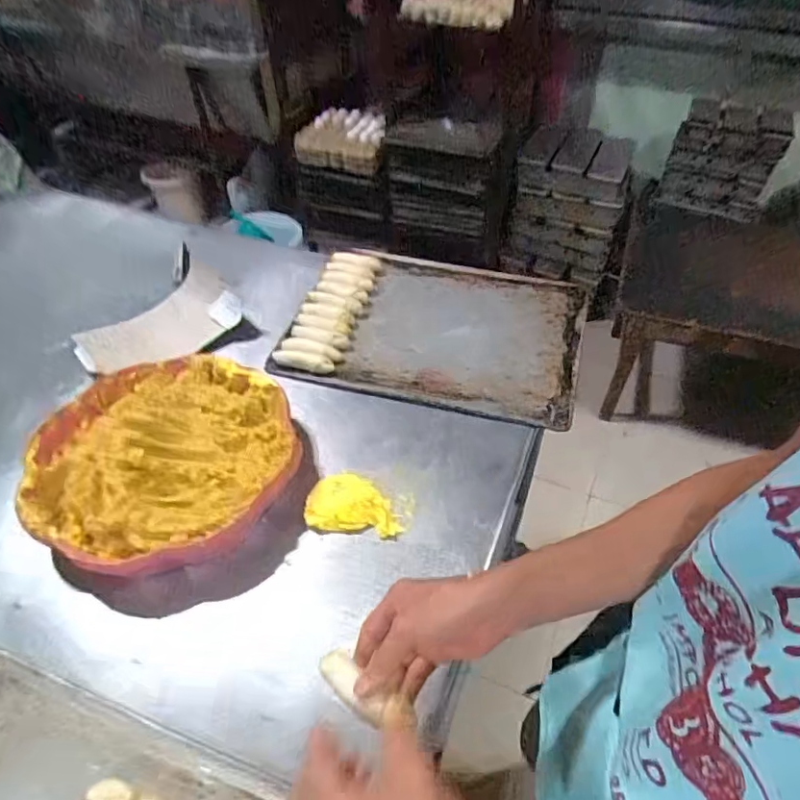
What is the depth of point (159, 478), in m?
0.620
